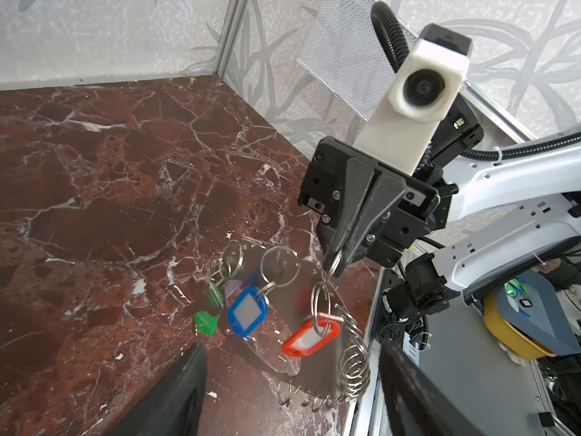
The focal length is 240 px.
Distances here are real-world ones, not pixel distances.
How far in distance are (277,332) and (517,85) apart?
70.1 cm

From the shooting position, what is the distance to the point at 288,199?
59.4cm

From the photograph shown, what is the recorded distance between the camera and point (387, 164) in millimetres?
193

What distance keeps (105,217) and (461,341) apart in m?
0.79

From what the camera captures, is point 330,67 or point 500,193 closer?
point 500,193

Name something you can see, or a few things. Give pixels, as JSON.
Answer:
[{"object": "blue tag", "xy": [247, 311]}, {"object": "green tag", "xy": [206, 322]}, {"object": "red tag", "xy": [311, 338]}]

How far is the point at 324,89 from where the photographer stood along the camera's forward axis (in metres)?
0.71

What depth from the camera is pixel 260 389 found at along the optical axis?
328mm

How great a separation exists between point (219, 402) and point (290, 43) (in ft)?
2.60

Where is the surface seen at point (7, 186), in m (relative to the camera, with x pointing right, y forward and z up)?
(-0.362, 0.318, 0.037)

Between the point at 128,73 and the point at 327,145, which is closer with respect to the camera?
the point at 327,145

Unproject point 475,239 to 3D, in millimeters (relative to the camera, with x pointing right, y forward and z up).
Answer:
(307, 402, -33)

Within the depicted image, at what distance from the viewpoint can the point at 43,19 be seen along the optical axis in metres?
0.41

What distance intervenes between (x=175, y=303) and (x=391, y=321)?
41.9 centimetres

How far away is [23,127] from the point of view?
1.223ft

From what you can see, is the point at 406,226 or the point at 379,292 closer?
the point at 406,226

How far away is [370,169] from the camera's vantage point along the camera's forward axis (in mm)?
174

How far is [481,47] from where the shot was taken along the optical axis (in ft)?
1.75
